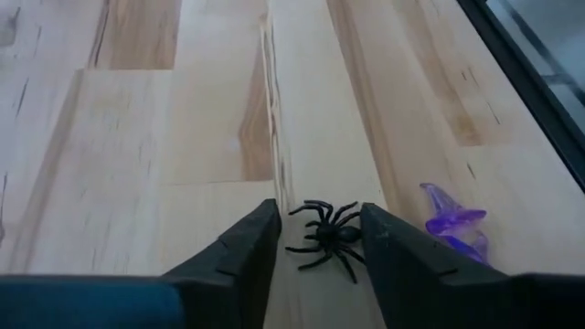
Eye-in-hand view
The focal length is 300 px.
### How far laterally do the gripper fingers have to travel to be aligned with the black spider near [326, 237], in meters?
right 0.002 metres

